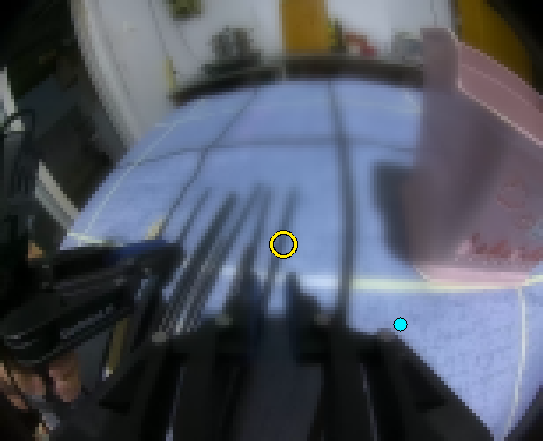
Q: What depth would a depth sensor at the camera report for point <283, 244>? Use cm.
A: 14.4
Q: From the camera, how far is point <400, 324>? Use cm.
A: 9.2
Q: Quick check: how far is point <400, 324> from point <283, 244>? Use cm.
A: 9.3
